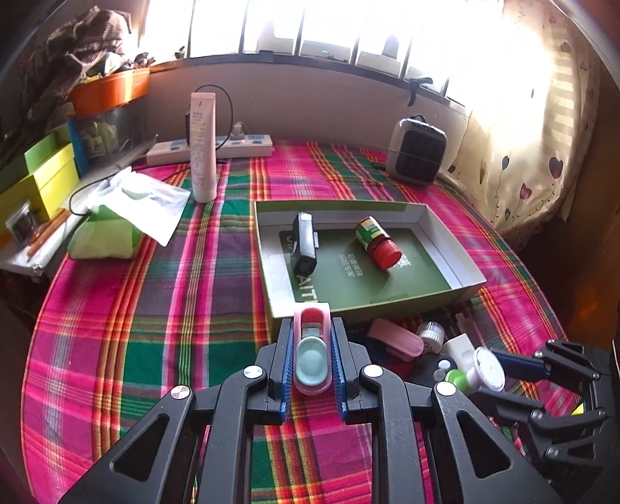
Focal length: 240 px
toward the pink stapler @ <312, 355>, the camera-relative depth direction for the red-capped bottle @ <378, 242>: closer
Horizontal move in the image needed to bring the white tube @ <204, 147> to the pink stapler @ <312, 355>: right.
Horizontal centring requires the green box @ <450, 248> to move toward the left.
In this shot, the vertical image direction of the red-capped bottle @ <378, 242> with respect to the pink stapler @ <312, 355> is up.
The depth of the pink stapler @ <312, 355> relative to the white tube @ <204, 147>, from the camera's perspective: closer.
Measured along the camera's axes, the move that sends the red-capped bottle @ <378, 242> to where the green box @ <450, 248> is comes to 4.4 in right, 0.1 in down and 1.1 in forward.
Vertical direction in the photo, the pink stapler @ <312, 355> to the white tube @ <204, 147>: up.
